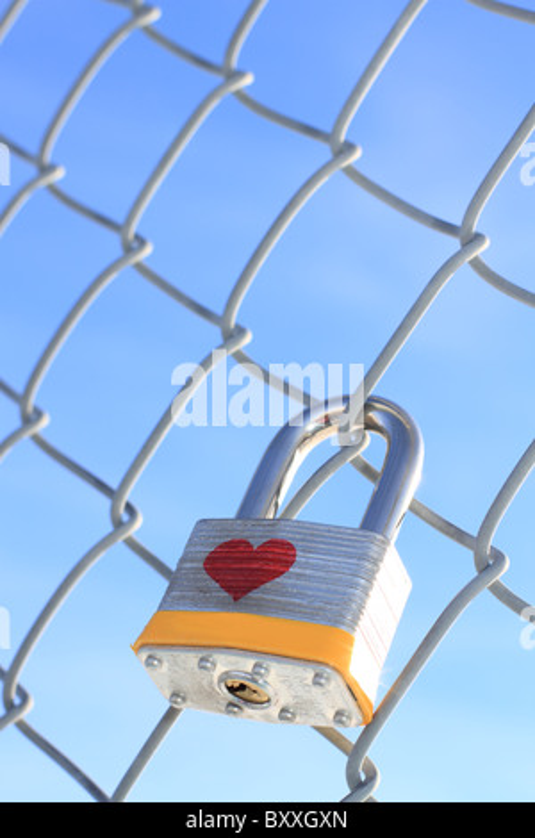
- breadth of the padlock shackle at pixel (325, 428): 3.4 cm
- the padlock bottom plate at pixel (275, 683) camera distance: 35.5 cm
- the padlock bottom plate at pixel (275, 683) real-world length: 4.1 cm
